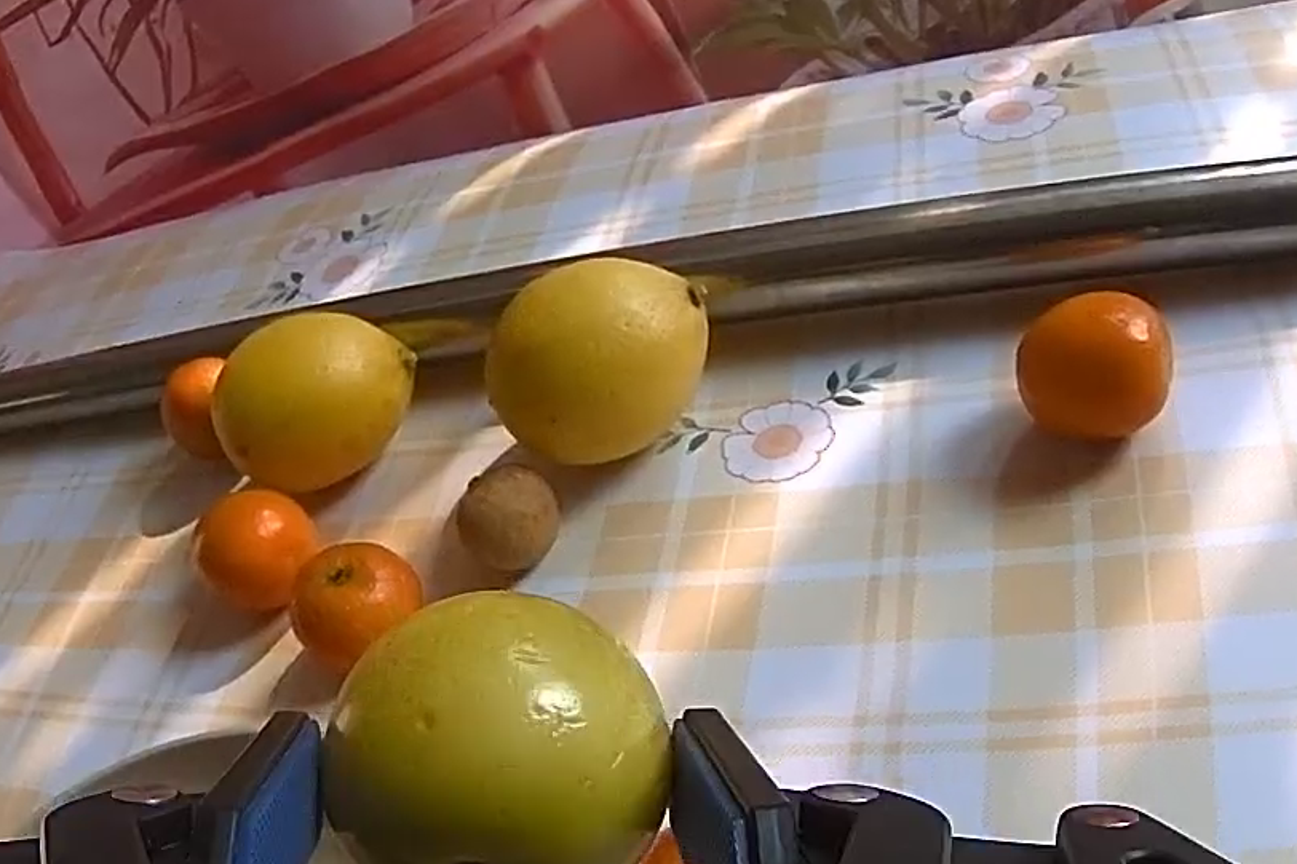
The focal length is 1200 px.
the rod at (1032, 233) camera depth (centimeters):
29.5
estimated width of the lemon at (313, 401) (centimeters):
6.1
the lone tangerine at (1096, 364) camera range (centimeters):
25.1
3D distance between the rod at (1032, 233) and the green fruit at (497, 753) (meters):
0.244
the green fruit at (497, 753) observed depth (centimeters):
12.1
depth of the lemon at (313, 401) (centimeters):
34.9
